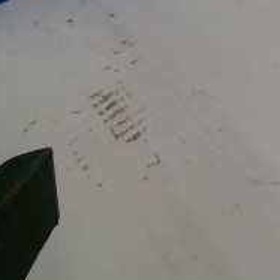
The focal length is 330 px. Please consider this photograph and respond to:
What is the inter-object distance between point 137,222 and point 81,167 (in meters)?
0.075

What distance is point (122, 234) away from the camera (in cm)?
27.9

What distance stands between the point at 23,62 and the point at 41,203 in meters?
0.326

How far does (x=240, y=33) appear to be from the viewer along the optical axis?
14.70 inches

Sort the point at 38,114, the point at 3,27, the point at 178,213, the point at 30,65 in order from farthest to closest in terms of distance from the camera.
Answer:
the point at 3,27 → the point at 30,65 → the point at 38,114 → the point at 178,213

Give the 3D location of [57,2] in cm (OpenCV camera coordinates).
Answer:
(-10.2, -17.3, 42.0)

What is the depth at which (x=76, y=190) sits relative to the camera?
0.301 m

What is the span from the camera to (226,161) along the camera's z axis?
30.2cm

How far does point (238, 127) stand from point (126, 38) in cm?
16.9

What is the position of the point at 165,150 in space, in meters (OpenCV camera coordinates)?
(0.025, 0.010, 0.312)

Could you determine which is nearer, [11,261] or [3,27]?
[11,261]

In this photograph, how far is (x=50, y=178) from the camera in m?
0.092

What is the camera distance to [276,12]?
38.5 centimetres

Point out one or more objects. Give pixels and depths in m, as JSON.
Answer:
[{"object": "white sheet", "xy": [188, 150], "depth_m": 0.310}]

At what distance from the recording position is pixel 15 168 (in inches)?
3.27

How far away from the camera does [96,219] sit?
287 millimetres

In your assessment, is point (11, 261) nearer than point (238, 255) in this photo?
Yes

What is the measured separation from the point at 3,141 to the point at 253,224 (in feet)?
0.818
